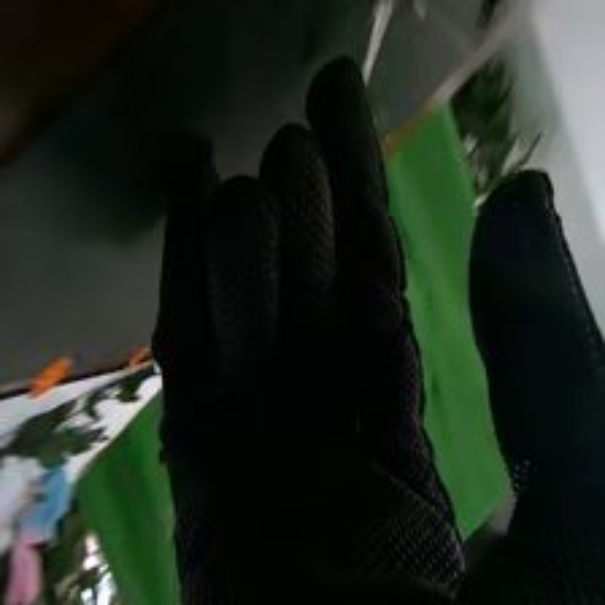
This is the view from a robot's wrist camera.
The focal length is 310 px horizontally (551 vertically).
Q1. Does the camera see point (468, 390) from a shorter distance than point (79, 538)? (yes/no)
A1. yes

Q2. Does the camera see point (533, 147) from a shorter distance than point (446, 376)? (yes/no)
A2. no

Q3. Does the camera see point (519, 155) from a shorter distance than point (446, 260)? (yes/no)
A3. no

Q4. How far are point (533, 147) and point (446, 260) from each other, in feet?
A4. ~6.3 ft

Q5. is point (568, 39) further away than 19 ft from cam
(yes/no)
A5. no

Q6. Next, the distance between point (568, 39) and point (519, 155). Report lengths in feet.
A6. About 1.8 ft, straight-line.

